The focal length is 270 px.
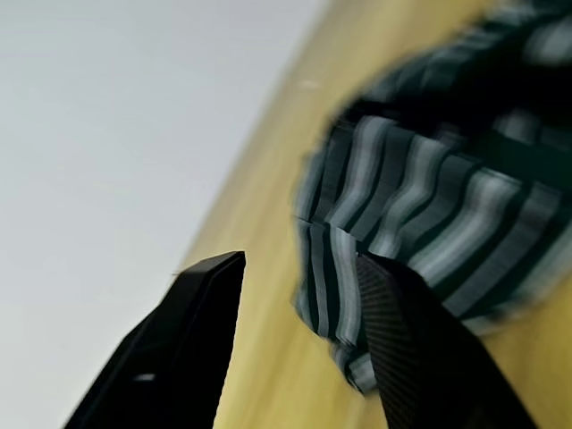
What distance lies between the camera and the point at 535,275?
0.402ft

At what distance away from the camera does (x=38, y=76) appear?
1.794 ft

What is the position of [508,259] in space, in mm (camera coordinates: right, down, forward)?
(108, 14, 135)

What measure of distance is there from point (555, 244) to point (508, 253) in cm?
1.9

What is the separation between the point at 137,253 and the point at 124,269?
0.047 metres

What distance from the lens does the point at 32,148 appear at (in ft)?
1.813

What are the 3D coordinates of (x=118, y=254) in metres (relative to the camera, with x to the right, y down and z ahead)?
(-0.408, 0.052, 0.643)

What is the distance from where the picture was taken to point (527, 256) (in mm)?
129

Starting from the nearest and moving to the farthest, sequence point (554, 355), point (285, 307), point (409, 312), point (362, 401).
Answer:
point (409, 312)
point (554, 355)
point (362, 401)
point (285, 307)

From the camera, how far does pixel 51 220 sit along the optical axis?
1.884 feet

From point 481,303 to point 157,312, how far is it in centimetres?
14.5

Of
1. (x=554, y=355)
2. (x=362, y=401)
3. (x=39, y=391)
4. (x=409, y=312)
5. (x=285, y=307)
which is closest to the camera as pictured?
(x=409, y=312)

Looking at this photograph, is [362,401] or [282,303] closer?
[362,401]

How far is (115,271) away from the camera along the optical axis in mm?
644

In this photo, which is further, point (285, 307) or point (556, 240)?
point (285, 307)

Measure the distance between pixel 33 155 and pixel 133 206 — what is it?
0.205m

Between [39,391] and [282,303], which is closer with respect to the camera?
[282,303]

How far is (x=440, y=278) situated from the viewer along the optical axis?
154 mm

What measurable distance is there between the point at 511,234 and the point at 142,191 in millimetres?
690

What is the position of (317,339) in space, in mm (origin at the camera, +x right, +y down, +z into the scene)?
(21, 84, 211)

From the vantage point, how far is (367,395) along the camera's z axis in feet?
0.514

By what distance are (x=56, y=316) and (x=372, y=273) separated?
2.441ft

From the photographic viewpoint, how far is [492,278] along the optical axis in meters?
0.136
